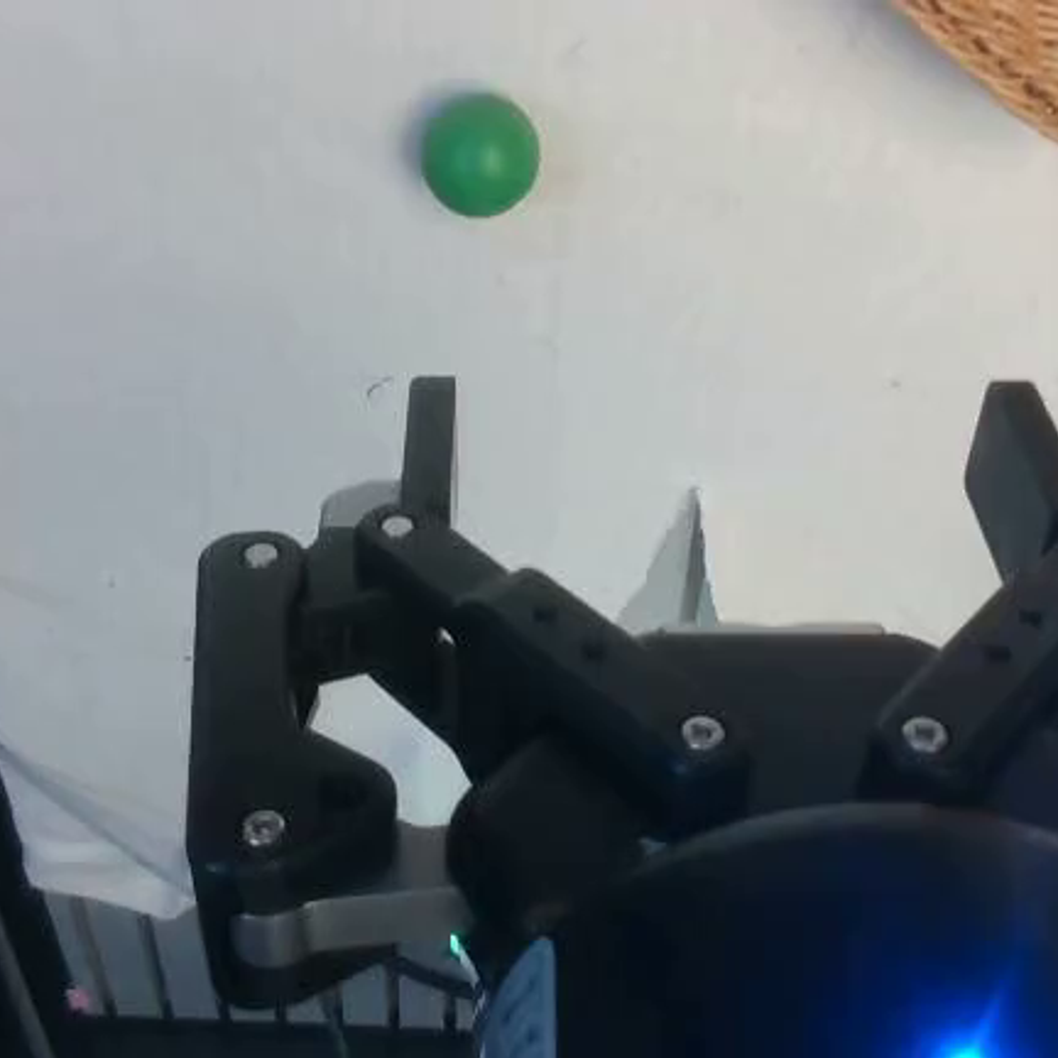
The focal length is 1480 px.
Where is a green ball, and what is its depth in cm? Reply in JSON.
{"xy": [483, 145], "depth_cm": 52.6}
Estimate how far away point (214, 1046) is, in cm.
104.3
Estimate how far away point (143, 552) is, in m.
0.728
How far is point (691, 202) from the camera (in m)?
0.582
